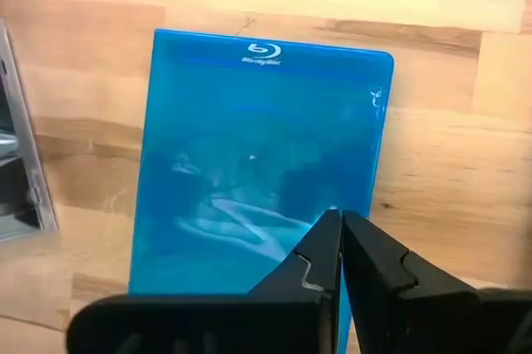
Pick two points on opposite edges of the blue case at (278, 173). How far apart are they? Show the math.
True size ~ 13.7 cm
Endpoints: (141, 160), (374, 183)
Size in the image = sqrt((374 - 141)**2 + (183 - 160)**2) = 234 px
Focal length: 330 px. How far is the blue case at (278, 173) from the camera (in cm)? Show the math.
Depth = focal length * true size / size in the image = 330 * 13.7 / 234 = 19.3 cm
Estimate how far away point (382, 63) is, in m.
0.164
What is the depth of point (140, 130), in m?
0.202
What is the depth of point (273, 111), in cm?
17.6
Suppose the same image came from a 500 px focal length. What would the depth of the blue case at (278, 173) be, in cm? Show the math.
Depth = focal length * true size / size in the image = 500 * 13.7 / 234 = 29.3 cm
